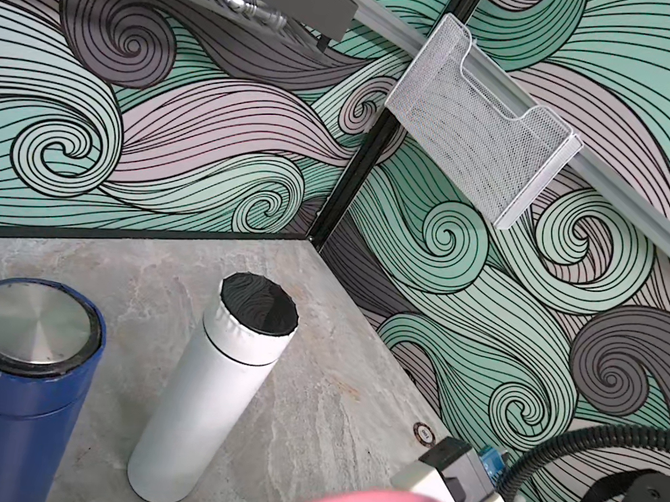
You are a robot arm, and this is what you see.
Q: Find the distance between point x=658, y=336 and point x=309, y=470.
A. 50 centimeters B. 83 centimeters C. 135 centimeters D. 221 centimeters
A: A.
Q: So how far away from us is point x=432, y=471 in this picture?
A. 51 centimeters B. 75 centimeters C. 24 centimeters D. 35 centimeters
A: C.
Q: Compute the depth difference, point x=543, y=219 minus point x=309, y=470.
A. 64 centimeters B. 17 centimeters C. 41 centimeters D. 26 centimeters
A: B.
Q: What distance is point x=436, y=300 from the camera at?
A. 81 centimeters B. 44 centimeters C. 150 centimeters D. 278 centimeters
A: A.
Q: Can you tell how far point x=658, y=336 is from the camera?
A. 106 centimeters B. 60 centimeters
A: B.
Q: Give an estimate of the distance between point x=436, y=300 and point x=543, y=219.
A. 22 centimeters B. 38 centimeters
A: A.
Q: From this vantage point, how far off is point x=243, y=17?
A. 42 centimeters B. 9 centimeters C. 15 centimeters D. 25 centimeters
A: A.
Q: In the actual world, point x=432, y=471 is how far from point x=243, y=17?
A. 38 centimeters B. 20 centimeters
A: A.
